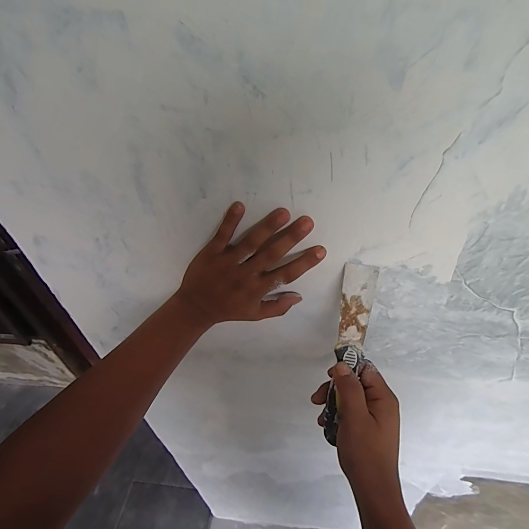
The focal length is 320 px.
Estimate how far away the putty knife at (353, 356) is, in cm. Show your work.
Opposite edges: (361, 264), (334, 446)
Real span across the view ~ 20.2 cm
Span in the image = sqrt((361 - 334)**2 + (446 - 264)**2) = 184 px
Depth = focal length * real span / span in the image = 320 * 20.2 / 184 = 35.1 cm
